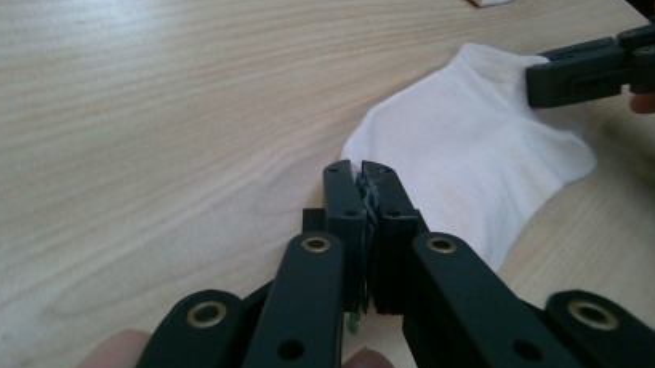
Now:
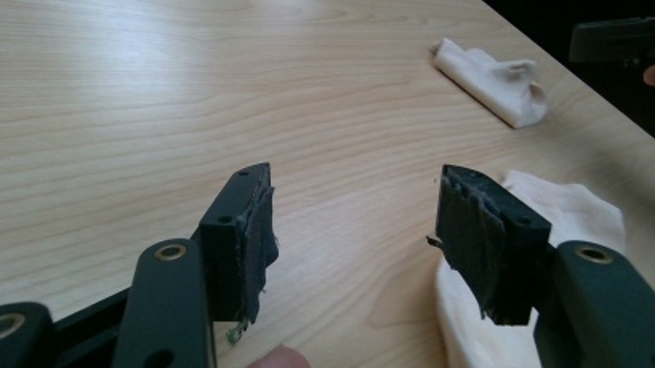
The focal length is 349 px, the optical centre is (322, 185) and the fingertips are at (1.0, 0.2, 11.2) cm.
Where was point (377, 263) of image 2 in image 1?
[276, 147]
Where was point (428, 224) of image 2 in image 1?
[347, 108]
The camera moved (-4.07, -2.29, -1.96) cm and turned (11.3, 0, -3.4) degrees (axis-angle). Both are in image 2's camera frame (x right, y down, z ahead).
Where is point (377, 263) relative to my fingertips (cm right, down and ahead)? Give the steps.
Same point in image 1: (276, 147)
Lens distortion: small
Corrected for the turn = (276, 147) rotated by (-11.3, 0, 3.4) degrees = (276, 213)
Disparity in x = 276 − 377 = -101 px
Pixels from centre = 276 − 322 = -46 px
Depth = (focal length × move right − pixels from centre × move ahead) ÷ disparity = (349 × (-4.07) − (-46) × (-1.96)) ÷ (-101) = (-1420.43 − 90.16) ÷ (-101) = -1510.59 ÷ (-101) = 15.0 cm
Right of the camera = (x − centre x) × depth ÷ focal length = (377 − 322) × 15.0 ÷ 349 = 2.4 cm
Down from the camera = (y − centre y) × depth ÷ focal length = (263 − 185) × 15.0 ÷ 349 = 3.4 cm
From the fingertips = (right, down, depth) − fingertips = (2.4, 3.4, 15.0) − (1.0, 0.2, 11.2) = (1.4, 3.2, 3.8) cm
Between the fingers? no
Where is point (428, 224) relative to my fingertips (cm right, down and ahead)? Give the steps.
Same point in image 1: (347, 108)
Lens distortion: small
Corrected for the turn = (347, 108) rotated by (-11.3, 0, 3.4) degrees = (349, 180)
Disparity in x = 349 − 428 = -79 px
Pixels from centre = 349 − 322 = 27 px
Depth = (focal length × move right − pixels from centre × move ahead) ÷ disparity = (349 × (-4.07) − 27 × (-1.96)) ÷ (-79) = (-1420.43 − (-52.92)) ÷ (-79) = -1367.51 ÷ (-79) = 17.3 cm
Right of the camera = (x − centre x) × depth ÷ focal length = (428 − 322) × 17.3 ÷ 349 = 5.3 cm
Down from the camera = (y − centre y) × depth ÷ focal length = (224 − 185) × 17.3 ÷ 349 = 1.9 cm
From the fingertips = (right, down, depth) − fingertips = (5.3, 1.9, 17.3) − (1.0, 0.2, 11.2) = (4.3, 1.7, 6.1) cm
Between the fingers? no
